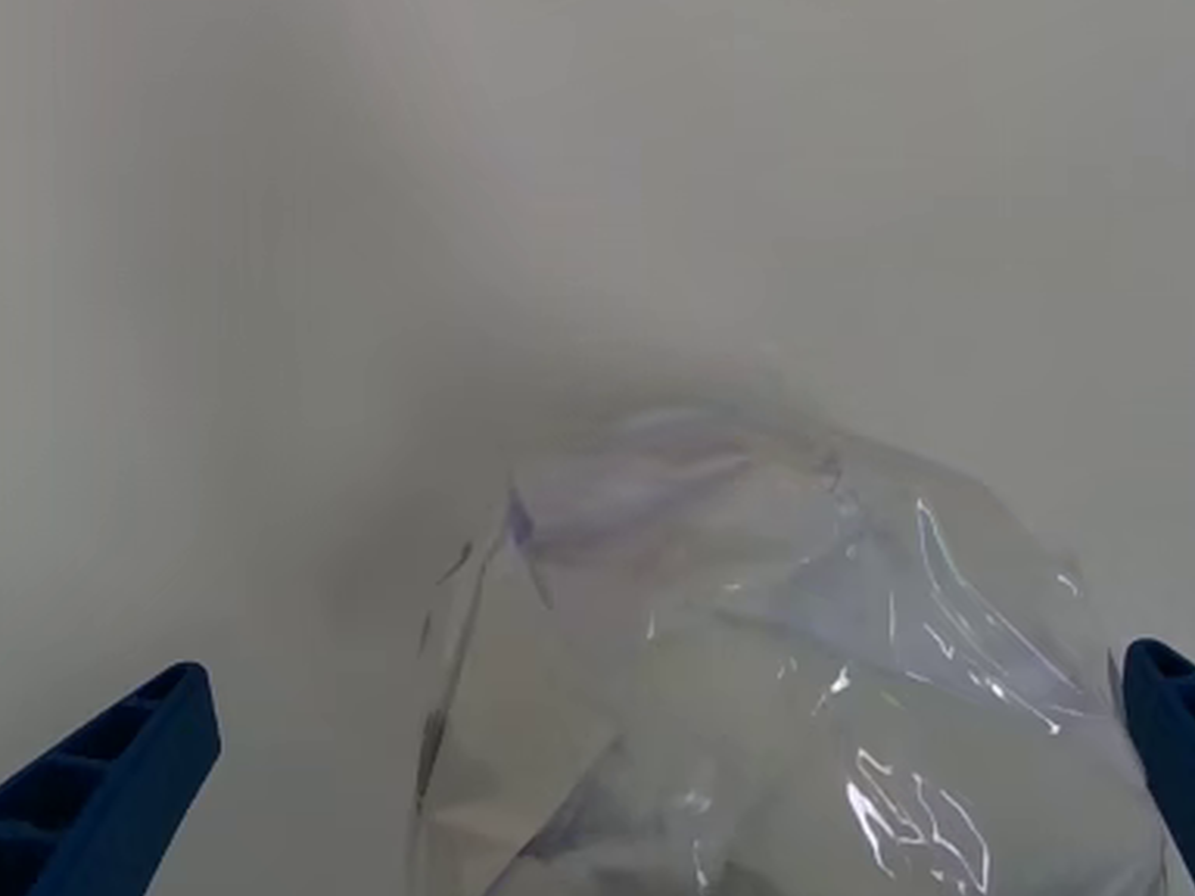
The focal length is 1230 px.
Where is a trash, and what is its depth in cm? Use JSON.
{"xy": [779, 838], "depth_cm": 8.9}
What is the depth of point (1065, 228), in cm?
16.8
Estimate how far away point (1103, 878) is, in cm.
9.8
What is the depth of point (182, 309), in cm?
16.6
